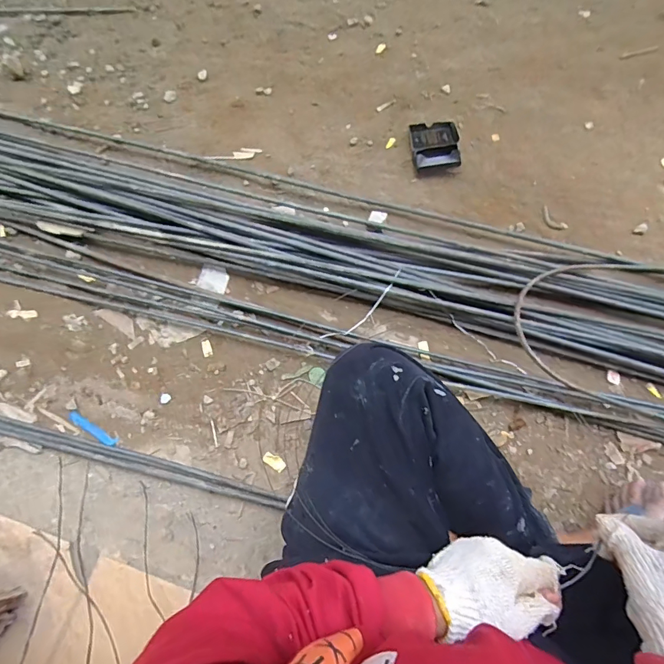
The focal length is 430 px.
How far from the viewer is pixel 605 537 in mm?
395

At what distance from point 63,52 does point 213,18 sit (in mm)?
366

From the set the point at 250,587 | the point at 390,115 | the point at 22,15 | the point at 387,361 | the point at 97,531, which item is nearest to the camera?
the point at 250,587

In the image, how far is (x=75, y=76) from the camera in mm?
1001

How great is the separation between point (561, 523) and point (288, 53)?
1108mm

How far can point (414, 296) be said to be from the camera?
725 millimetres

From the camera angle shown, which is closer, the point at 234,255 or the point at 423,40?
the point at 234,255

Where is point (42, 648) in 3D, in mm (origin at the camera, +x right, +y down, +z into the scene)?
(-356, 389, 527)

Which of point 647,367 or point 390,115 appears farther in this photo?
point 390,115

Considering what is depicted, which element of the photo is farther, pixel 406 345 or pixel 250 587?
pixel 406 345

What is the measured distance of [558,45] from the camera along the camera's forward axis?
988 mm

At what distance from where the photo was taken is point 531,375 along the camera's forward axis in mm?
696

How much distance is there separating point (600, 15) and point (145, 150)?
111.1 cm

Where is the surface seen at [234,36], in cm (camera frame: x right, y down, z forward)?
(-23.9, -72.2, 104.8)

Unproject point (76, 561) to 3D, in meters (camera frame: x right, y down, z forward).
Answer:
(-0.341, 0.305, 0.571)

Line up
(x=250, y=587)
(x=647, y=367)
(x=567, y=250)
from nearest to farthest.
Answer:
(x=250, y=587) < (x=647, y=367) < (x=567, y=250)

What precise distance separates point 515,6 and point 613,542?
1207 millimetres

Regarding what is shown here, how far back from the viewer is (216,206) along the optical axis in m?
0.82

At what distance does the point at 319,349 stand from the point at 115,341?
35.7 cm

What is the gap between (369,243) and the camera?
0.78 m

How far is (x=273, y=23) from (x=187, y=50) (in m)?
0.22

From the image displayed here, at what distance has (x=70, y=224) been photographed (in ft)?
2.71

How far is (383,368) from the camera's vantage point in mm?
506
